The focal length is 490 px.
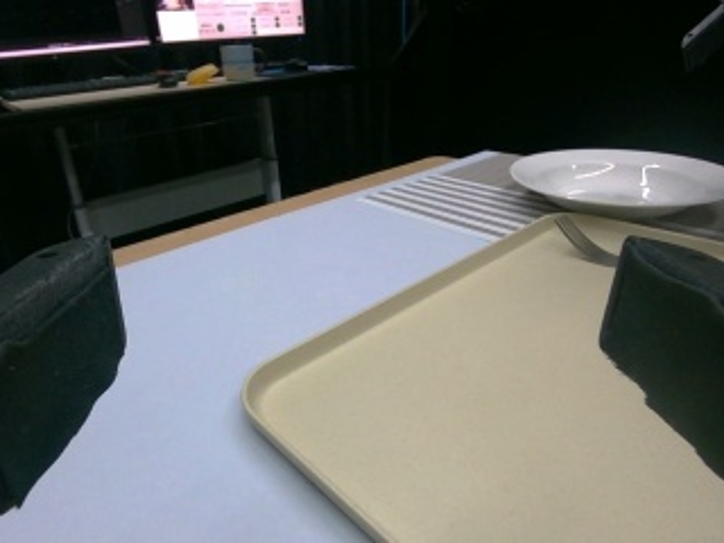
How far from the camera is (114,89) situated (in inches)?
51.96

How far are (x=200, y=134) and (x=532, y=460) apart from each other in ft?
5.99

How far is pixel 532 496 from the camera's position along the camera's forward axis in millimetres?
216

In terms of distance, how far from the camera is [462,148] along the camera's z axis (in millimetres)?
1207

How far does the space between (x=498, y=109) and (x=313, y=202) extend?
2.025ft

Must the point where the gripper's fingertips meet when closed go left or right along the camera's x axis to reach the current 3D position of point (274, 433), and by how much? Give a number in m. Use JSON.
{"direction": "left", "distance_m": 0.044}

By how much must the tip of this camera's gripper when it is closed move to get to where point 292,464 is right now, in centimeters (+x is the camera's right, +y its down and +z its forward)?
(-3.6, 9.2, 12.5)

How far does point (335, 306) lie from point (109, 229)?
5.062 feet

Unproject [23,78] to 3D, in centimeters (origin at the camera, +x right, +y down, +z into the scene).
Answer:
(-98.2, -56.2, 135.1)

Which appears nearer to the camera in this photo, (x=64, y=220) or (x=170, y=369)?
(x=170, y=369)

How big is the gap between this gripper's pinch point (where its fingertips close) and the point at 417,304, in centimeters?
25.7

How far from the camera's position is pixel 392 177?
710mm

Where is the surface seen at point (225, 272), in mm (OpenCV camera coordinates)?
(-122, 1, 431)

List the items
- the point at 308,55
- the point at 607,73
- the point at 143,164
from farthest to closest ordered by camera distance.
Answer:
1. the point at 308,55
2. the point at 143,164
3. the point at 607,73

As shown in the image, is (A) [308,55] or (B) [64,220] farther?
(A) [308,55]

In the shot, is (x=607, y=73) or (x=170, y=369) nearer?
(x=170, y=369)

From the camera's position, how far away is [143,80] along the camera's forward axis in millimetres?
1353

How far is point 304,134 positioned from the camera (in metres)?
2.10

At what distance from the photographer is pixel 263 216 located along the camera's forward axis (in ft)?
1.97

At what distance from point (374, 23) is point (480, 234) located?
202.6cm

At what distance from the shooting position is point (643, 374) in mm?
88

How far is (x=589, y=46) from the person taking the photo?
860mm

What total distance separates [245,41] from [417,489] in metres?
1.66

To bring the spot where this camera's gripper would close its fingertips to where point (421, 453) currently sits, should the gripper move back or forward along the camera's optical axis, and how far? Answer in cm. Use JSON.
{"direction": "forward", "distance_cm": 12.7}

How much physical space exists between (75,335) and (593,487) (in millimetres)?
222

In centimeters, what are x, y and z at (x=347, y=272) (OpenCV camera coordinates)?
(-1.3, 0.1, 42.3)

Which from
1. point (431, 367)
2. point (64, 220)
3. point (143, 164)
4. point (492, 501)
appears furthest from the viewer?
point (143, 164)
